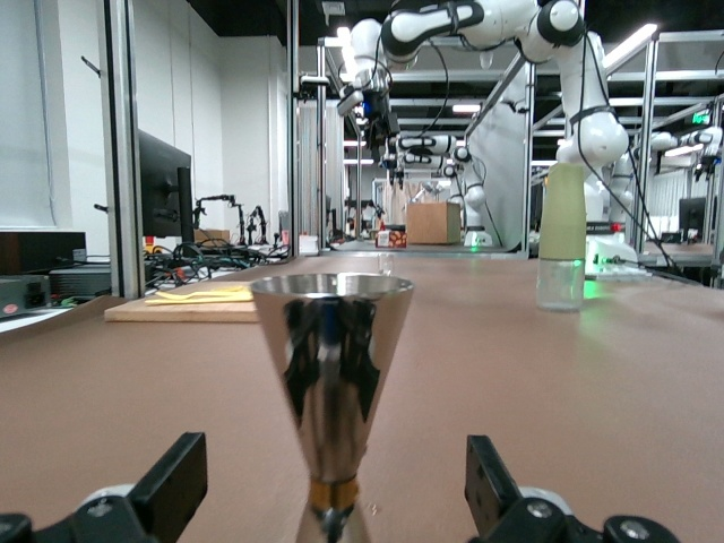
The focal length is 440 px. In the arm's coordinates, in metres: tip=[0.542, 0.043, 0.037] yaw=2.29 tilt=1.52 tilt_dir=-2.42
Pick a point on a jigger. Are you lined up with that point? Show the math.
Jigger: pixel (333, 325)
Going straight down, the gripper lands at: (340, 496)
Offset right in the picture ≈ 0.002 m
Offset up in the picture ≈ -0.024 m (measured in the arm's xy plane; from this camera angle, the point appears above the landing spot)
Picture right, in the arm's axes = (cos(yaw), sin(yaw)) = (cos(2.29), sin(2.29)) = (-0.659, 0.752)
Picture up, in the arm's axes = (-sin(yaw), cos(yaw)) = (-0.752, -0.659)
Move = offset right × picture right + offset up × picture up = 0.002 × (-0.659, 0.752) + (-0.024) × (-0.752, -0.659) = (0.017, 0.017) m
New position = tip + move = (0.542, 0.043) + (0.017, 0.017) = (0.559, 0.060) m
Length of the move = √(0.017² + 0.017²) = 0.024 m
Lined up (within 0.02 m)? 0.024 ≥ 0.02, so no
